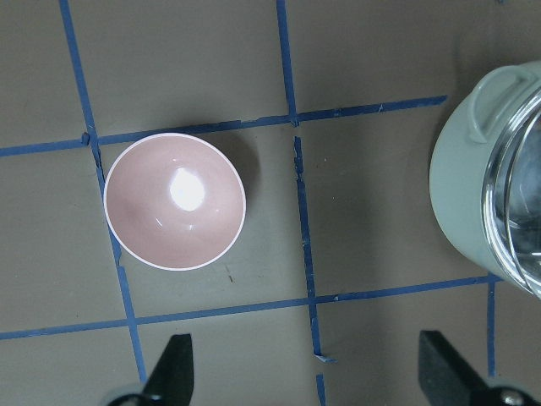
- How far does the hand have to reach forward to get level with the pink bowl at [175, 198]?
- It's 0.317 m.
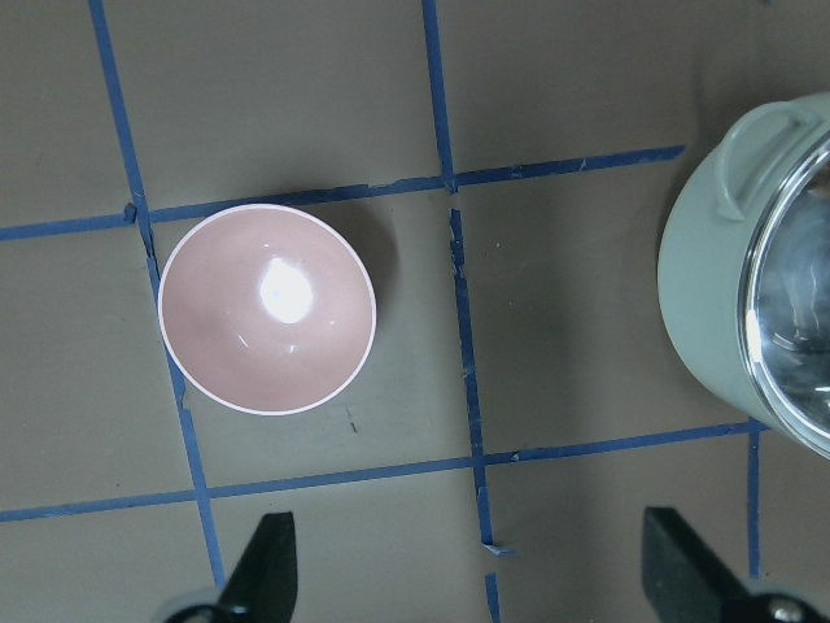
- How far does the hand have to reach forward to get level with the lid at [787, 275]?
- It's 0.283 m.
